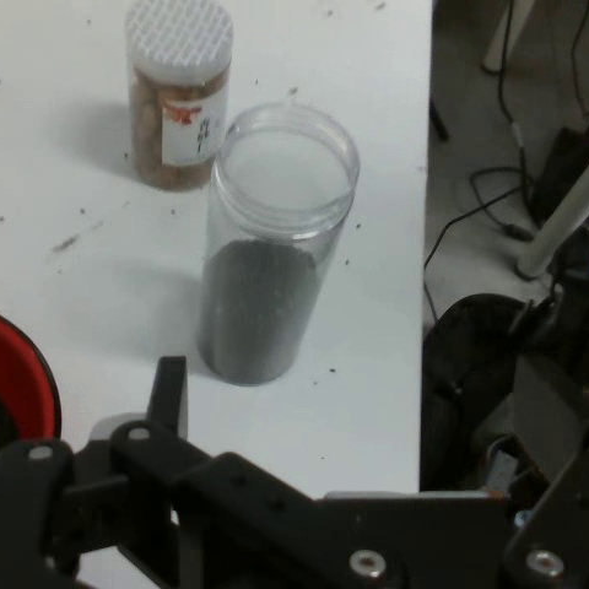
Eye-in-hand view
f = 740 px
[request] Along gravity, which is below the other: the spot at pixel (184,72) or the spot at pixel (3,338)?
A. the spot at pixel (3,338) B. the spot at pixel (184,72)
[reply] A
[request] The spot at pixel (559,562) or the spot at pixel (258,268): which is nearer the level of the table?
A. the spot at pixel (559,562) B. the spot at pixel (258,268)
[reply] B
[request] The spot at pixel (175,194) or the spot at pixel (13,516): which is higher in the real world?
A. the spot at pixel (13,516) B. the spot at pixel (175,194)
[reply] A
